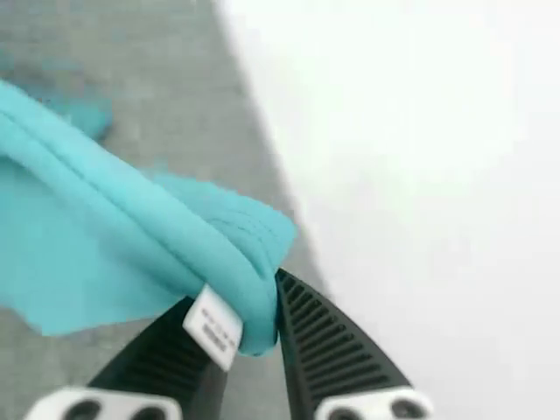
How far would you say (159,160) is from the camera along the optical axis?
0.373 meters

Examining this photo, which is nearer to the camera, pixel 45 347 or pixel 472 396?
pixel 45 347

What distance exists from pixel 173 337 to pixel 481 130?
319 mm

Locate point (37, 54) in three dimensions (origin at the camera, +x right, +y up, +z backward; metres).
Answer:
(-0.194, 0.121, -0.304)

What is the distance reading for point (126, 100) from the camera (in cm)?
35.4

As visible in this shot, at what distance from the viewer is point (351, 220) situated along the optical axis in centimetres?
45.7

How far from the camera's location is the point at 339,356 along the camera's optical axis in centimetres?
9.2

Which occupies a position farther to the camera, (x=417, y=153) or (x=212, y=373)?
(x=417, y=153)

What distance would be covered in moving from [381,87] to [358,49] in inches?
1.68

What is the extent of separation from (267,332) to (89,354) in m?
0.260

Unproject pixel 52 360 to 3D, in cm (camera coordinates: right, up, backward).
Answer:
(-17.7, -11.3, -29.6)

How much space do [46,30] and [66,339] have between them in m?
0.242

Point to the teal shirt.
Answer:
[167,246]

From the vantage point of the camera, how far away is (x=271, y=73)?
444 millimetres

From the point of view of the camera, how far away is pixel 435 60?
0.332 metres

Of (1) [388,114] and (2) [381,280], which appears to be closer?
(1) [388,114]

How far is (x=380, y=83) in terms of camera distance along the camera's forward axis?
1.215ft

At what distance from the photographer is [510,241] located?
359mm
